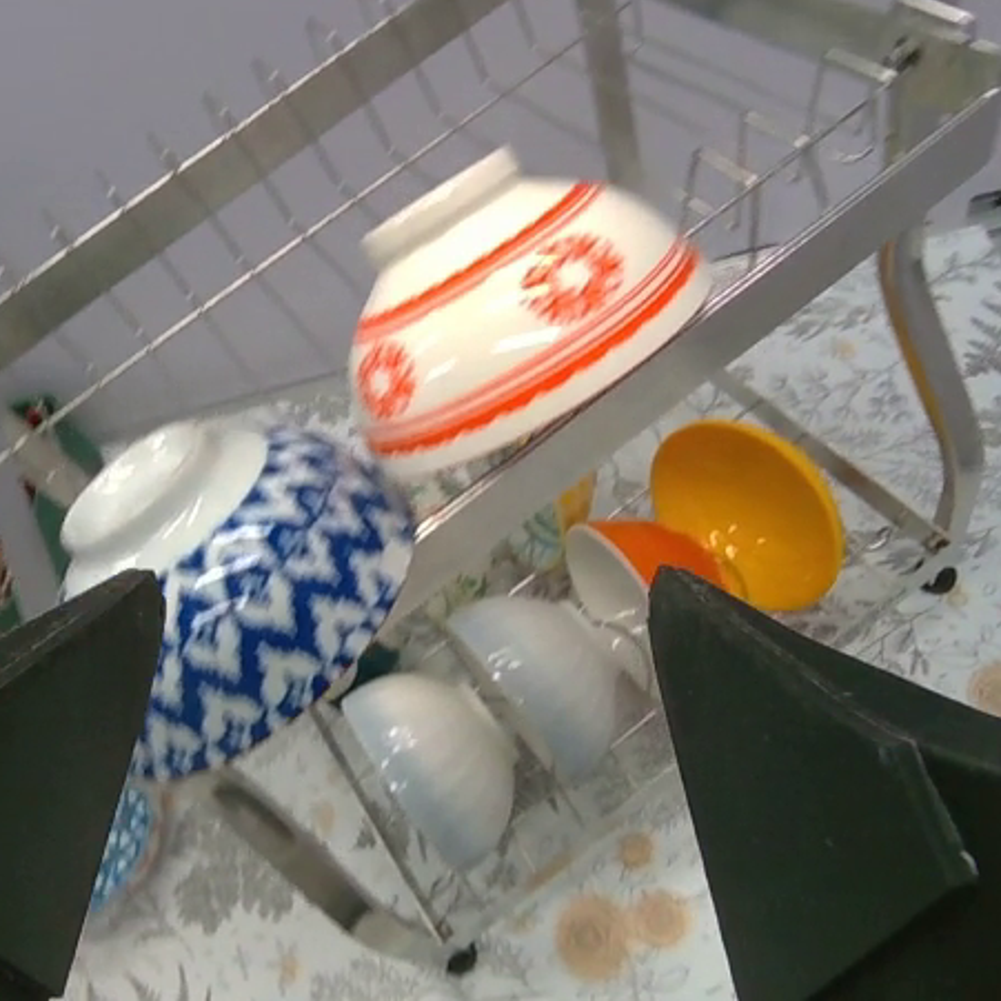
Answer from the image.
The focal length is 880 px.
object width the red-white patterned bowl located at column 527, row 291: 93 mm.
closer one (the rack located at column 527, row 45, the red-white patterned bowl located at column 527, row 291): The red-white patterned bowl.
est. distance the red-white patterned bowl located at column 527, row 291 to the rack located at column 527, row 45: 439 mm.
